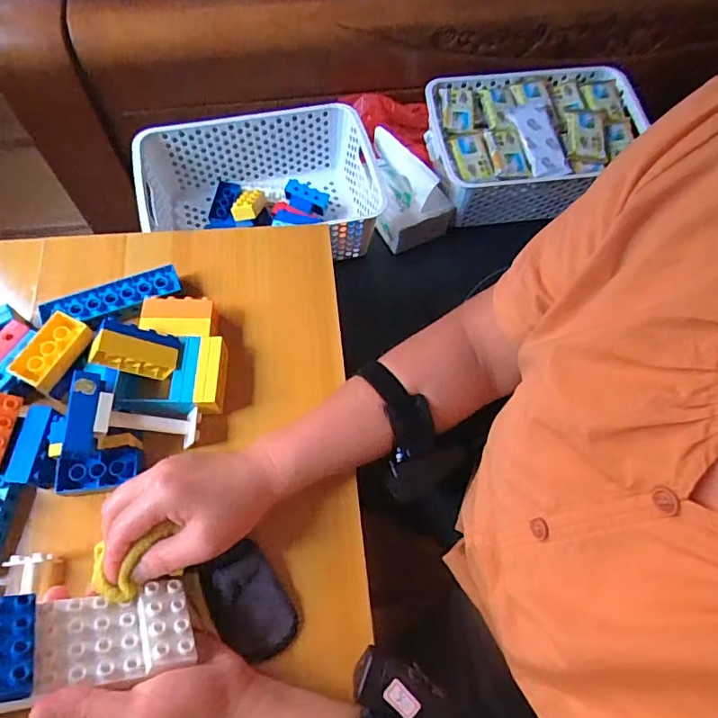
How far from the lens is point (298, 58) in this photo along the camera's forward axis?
30.26 inches

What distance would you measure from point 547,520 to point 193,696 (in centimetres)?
24.7

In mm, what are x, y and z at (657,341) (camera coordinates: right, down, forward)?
(143, -8, 247)

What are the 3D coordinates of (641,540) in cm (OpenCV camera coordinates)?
(14.1, 9.0, 25.6)

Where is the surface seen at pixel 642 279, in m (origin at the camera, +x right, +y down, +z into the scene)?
(0.149, -0.042, 0.271)

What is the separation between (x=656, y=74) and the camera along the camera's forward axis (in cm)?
89.7

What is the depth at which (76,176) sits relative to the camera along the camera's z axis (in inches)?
34.05

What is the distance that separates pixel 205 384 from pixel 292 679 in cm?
24.4

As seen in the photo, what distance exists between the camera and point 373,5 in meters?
0.756

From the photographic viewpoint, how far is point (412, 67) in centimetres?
81.3

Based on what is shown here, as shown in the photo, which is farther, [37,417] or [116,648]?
[37,417]

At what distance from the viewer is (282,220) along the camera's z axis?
740 mm

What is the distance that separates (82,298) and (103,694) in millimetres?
336

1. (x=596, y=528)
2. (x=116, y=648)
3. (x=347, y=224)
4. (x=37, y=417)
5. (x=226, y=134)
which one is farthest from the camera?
(x=226, y=134)

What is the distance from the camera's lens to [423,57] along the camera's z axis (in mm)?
802

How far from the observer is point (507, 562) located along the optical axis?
1.065ft

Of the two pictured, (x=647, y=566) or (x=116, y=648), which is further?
(x=116, y=648)

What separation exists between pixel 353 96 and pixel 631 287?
0.694 m

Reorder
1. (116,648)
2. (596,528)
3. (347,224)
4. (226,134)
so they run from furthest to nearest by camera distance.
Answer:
(226,134) → (347,224) → (116,648) → (596,528)

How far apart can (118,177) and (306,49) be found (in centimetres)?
38.4

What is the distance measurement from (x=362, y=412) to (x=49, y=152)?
0.744 meters

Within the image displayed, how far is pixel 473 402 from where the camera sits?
0.464 m

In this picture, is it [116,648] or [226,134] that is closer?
[116,648]
